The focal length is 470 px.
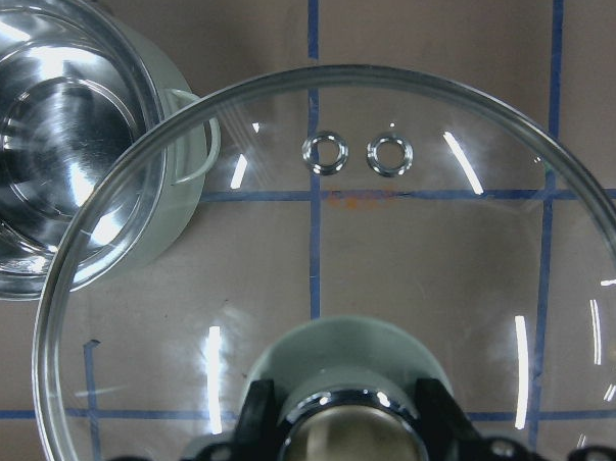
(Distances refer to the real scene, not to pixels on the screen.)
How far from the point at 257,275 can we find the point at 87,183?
0.609 ft

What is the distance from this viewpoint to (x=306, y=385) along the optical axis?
13.5 cm

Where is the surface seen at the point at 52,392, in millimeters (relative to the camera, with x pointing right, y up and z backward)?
(-102, -65, -188)

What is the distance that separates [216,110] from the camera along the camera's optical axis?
0.19 meters

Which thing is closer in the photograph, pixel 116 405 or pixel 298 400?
pixel 298 400

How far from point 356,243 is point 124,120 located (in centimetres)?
25.1

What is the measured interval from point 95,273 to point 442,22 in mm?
385

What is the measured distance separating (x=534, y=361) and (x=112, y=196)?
46.2 centimetres

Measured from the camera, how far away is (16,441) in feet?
1.72

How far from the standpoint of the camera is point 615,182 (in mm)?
466

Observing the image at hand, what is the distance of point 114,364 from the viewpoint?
50.8 cm

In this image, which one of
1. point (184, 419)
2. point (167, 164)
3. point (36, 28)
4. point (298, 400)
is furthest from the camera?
point (184, 419)

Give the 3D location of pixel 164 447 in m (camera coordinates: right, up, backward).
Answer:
(-0.157, -0.238, -0.517)

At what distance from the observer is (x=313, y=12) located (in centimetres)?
45.7

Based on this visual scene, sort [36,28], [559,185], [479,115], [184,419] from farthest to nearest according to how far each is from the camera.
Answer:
[184,419] > [559,185] > [36,28] > [479,115]

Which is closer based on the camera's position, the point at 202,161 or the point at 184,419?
the point at 202,161

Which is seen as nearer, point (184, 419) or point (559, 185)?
point (559, 185)

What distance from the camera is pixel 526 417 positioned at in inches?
19.57

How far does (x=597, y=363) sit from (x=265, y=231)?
1.222 feet

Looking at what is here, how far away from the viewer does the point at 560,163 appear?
0.18 meters

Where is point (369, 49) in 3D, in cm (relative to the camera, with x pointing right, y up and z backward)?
(6.0, 17.7, -46.0)

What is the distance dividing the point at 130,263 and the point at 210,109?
0.25m

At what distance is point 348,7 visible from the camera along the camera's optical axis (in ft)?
1.49
